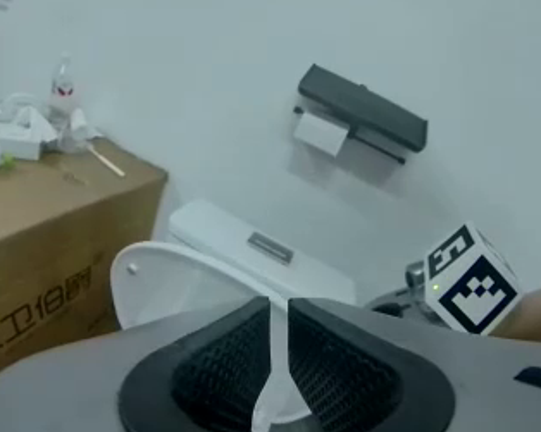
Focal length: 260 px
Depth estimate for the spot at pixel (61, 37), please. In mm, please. It's roughly 642 millimetres from the lens.
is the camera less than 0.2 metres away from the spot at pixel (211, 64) No
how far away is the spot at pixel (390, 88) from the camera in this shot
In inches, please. The spot at pixel (390, 88) sits about 19.3 inches away.
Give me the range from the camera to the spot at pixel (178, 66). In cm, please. Somewhere near 58.5 centimetres.
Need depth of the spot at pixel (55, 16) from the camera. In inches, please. Roughly 24.3 inches.
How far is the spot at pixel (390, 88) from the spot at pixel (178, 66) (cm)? The distance is about 52.9 centimetres.
